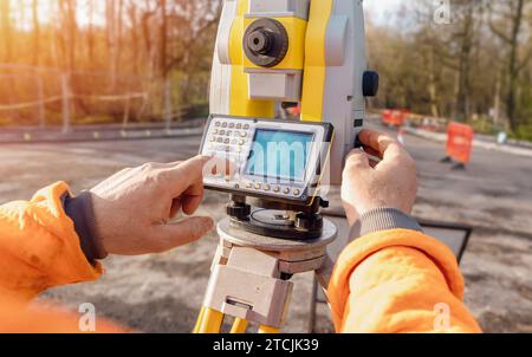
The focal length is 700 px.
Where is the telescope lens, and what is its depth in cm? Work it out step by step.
Position in the image: (266, 43)
Endpoints: (264, 66), (267, 19)
Span in pixels = sqrt((267 - 264)^2 + (66 - 19)^2) = 47 px
True span ≈ 6.9 cm
Distance from the camera = focal length * true span / span in pixels = 700 * 6.9 / 47 = 102.8 cm
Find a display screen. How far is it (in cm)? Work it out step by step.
Position in the image: (279, 154)
Endpoints: (248, 160), (310, 149)
Span in pixels = sqrt((310 - 248)^2 + (160 - 149)^2) = 63 px
True span ≈ 8.7 cm
Distance from the camera = focal length * true span / span in pixels = 700 * 8.7 / 63 = 96.7 cm
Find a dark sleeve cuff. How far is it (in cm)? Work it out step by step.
Position in the image: (85, 225)
Endpoints: (67, 194), (97, 259)
Span in pixels = sqrt((97 - 67)^2 + (259 - 194)^2) = 72 px
True span ≈ 8.6 cm
Distance from the camera = focal length * true span / span in pixels = 700 * 8.6 / 72 = 83.6 cm
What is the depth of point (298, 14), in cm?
104.2
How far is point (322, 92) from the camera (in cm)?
104.9
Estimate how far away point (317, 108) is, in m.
1.058
